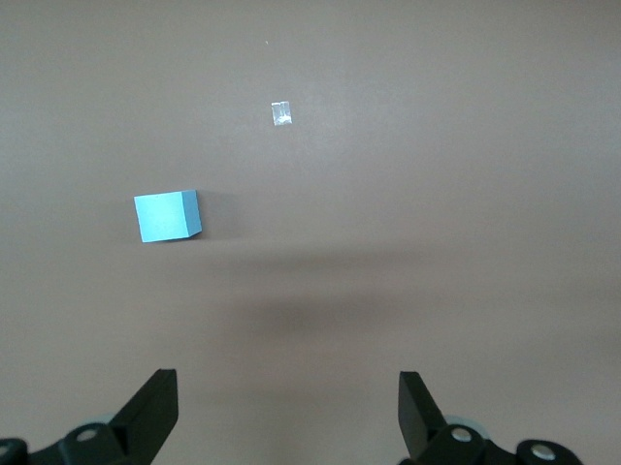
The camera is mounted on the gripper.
In this image, the depth of the small pale scrap near [281, 112] is roughly 507 millimeters.
Of the point at [225, 306] and the point at [413, 438], the lower depth value goes to the point at [413, 438].
From where the picture was taken, the point at [336, 325] is about 563 millimeters away.
Of the point at [252, 87] and the point at [330, 415], the lower depth value goes to the point at [252, 87].
From the lens, the point at [503, 170] is about 519 millimeters away.
